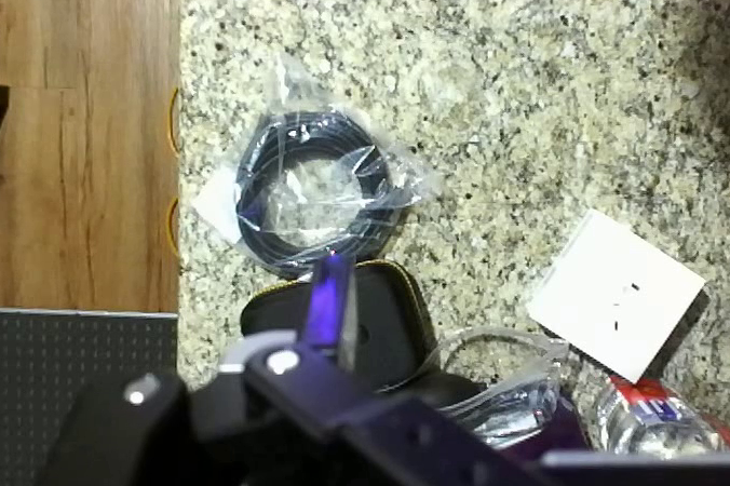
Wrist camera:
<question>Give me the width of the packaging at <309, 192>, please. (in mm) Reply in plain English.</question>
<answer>For the packaging at <309, 192>, the width is 144 mm.</answer>
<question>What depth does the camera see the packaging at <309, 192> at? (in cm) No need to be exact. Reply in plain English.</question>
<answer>Seen from the camera, the packaging at <309, 192> lies at a depth of 66 cm.</answer>
